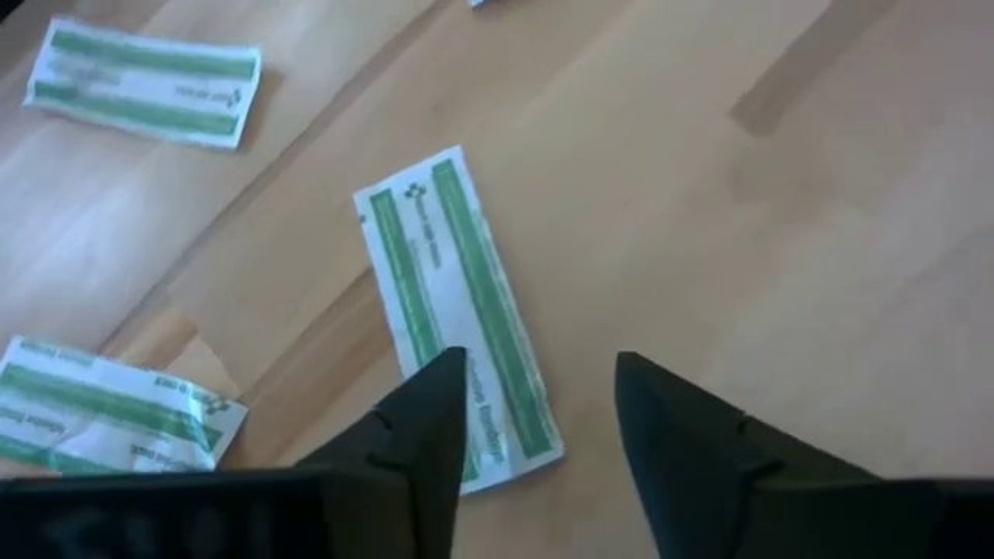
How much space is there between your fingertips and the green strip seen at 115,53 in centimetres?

18.9 centimeters

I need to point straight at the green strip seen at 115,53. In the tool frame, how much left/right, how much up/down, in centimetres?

left: 14.7 centimeters, up: 7.2 centimeters

